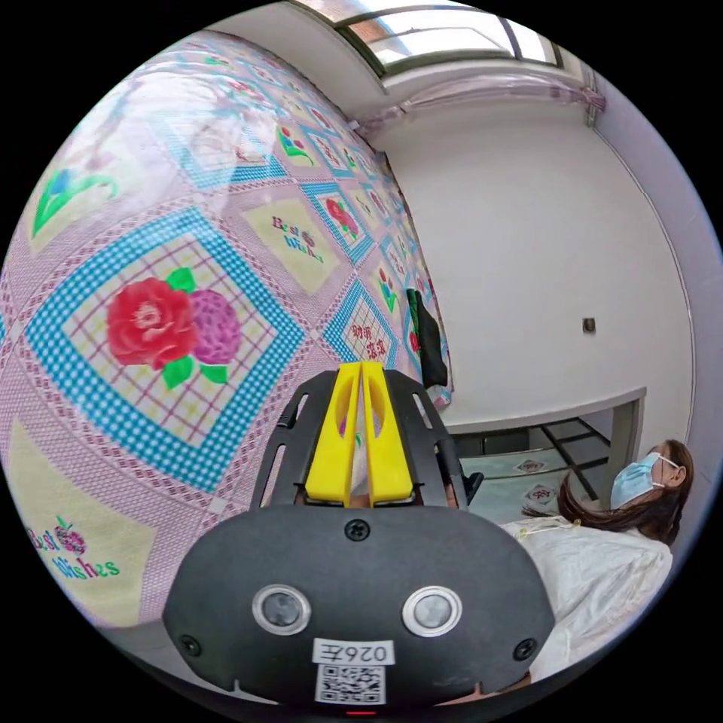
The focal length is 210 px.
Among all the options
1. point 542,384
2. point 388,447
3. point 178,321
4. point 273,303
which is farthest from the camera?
point 542,384

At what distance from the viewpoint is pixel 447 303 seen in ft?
4.328

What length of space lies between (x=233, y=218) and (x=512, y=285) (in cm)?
142.7

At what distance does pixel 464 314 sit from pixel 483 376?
415mm

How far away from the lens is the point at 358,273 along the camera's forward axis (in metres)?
0.549

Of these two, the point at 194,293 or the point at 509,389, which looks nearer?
the point at 194,293

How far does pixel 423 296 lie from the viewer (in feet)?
3.957

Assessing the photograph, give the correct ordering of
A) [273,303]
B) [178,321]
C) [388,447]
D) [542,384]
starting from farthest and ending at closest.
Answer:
[542,384] > [273,303] > [178,321] > [388,447]

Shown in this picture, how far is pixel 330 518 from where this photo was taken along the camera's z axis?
0.048 metres

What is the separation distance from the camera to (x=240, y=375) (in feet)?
0.732

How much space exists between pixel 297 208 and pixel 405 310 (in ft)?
1.899

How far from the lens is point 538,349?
3.332 ft

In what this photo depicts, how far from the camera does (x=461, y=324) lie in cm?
128.1

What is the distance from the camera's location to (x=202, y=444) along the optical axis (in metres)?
0.168

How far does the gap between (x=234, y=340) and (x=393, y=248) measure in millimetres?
911

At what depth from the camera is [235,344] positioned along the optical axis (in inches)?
8.76

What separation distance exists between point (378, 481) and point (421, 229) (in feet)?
5.673

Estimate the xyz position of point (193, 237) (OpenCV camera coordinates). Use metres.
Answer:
(-0.210, -0.161, 0.181)

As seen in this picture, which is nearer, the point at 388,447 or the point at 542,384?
the point at 388,447

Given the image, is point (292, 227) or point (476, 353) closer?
point (292, 227)

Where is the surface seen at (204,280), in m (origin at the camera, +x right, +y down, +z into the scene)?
(-0.187, -0.102, 0.194)

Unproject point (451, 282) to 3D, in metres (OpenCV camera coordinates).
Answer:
(0.586, -0.577, 1.285)

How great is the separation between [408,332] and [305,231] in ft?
1.818
